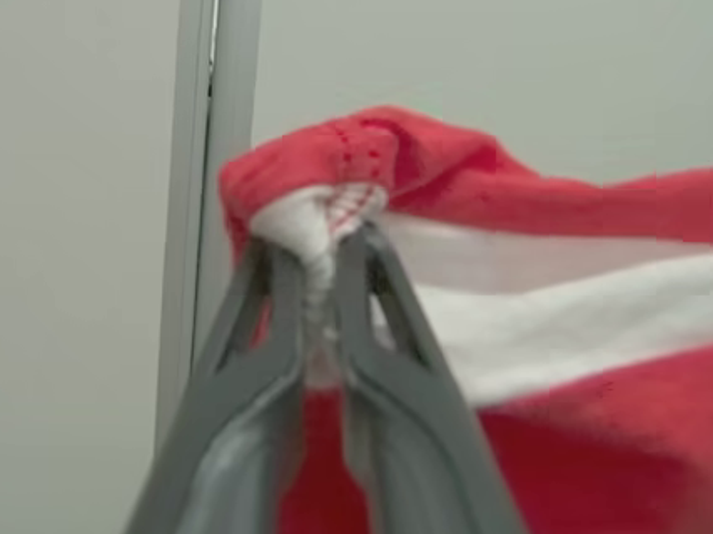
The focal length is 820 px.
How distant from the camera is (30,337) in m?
0.670

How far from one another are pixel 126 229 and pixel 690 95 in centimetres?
69.5

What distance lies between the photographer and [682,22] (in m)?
0.957

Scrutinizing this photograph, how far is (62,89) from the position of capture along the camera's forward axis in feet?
2.088

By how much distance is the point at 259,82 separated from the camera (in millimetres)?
721

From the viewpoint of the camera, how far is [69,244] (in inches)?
26.31

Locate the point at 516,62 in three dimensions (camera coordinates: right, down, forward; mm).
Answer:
(170, -217, 858)

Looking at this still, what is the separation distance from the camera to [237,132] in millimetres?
712

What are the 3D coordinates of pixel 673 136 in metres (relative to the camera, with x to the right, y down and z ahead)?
(0.385, -0.160, 0.993)

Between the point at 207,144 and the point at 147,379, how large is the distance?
21.5 centimetres

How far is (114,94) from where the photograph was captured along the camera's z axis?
0.659 metres

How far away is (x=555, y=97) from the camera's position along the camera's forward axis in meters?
0.894

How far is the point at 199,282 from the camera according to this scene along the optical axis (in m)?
0.731

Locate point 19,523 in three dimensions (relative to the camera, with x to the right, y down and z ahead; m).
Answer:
(-0.283, 0.215, 0.699)
